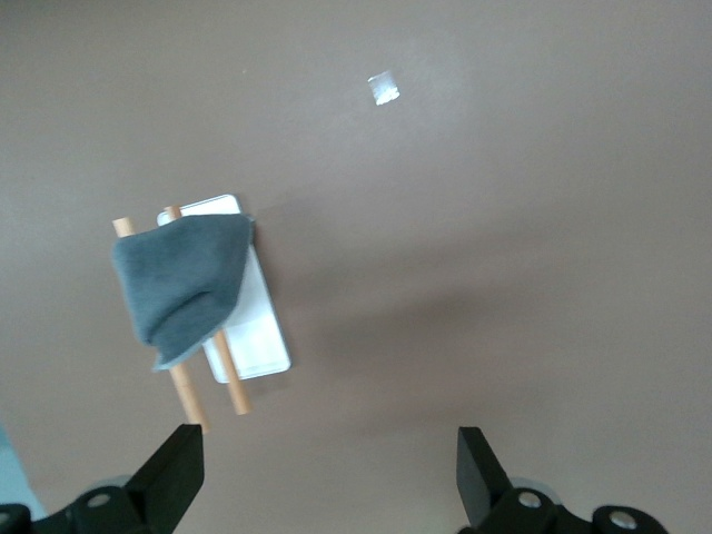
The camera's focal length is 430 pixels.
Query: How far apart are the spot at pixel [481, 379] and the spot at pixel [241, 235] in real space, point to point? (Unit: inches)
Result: 13.9 inches.
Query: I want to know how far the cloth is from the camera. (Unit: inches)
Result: 16.6 inches.
